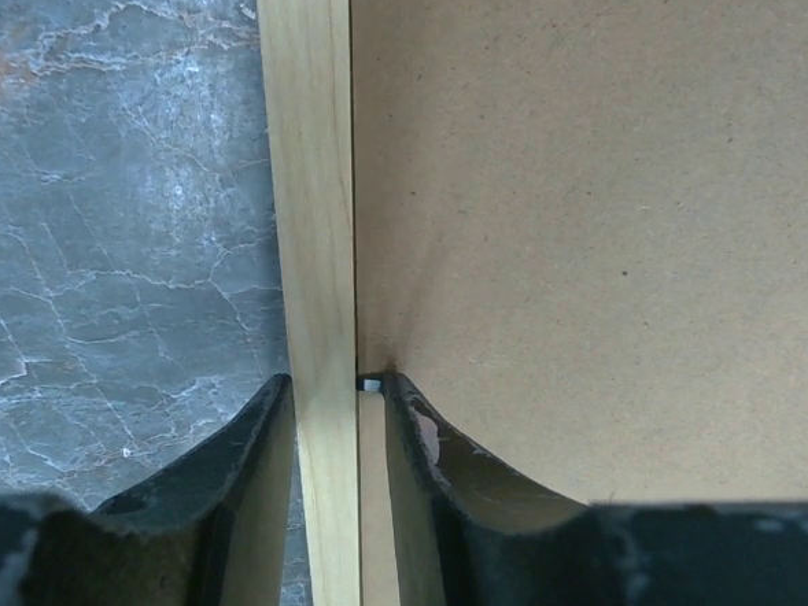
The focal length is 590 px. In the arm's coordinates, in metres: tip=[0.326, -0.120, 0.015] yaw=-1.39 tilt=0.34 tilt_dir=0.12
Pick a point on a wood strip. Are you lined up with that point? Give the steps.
Wood strip: pixel (306, 151)
Spot straight below the gripper: (339, 388)
Gap right in the image ≈ -0.006 m
Gap up in the image ≈ 0.061 m
Image right, in the arm's axes = (cos(yaw), sin(yaw)) = (cos(-1.39), sin(-1.39)) = (0.180, -0.984)
Image up, in the arm's axes = (-sin(yaw), cos(yaw)) = (0.984, 0.180)
Move = gap right * image right + gap up * image up = -0.006 * (0.180, -0.984) + 0.061 * (0.984, 0.180) = (0.059, 0.017) m
New position = tip + move = (0.326, -0.120) + (0.059, 0.017) = (0.385, -0.103) m
Length of the move = sqrt(0.059^2 + 0.017^2) = 0.061 m
Lined up (within 0.02 m)? 0.061 >= 0.02, so no
